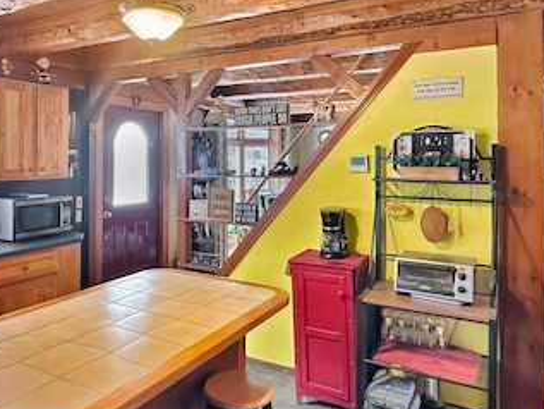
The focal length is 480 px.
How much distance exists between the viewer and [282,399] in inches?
133

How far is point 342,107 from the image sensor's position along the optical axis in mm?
8118

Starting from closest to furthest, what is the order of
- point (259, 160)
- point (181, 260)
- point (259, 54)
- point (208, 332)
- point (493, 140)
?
point (208, 332)
point (493, 140)
point (259, 54)
point (181, 260)
point (259, 160)

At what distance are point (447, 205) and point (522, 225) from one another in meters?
0.40

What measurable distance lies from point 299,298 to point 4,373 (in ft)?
6.53

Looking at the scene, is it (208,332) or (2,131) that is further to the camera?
(2,131)

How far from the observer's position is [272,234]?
12.2ft

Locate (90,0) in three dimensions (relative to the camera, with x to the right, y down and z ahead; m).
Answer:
(-1.13, -1.25, 2.72)

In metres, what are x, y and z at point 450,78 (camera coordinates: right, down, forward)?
(1.07, -0.78, 2.97)

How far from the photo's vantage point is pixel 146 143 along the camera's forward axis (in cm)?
555

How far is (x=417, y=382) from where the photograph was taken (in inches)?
128

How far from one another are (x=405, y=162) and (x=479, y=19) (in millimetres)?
941

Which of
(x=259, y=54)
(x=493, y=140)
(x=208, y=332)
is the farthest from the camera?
(x=259, y=54)

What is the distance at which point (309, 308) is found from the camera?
3197mm

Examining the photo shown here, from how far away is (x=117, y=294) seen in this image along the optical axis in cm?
227

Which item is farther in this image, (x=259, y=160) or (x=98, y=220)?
(x=259, y=160)

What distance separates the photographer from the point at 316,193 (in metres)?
3.51

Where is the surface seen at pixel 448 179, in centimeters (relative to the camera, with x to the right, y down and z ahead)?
(97, -16, 284)

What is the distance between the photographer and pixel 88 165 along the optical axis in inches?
178

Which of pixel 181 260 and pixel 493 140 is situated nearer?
pixel 493 140

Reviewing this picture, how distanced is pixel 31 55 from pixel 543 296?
400cm

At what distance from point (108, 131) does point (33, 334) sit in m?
3.58

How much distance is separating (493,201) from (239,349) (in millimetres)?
1593
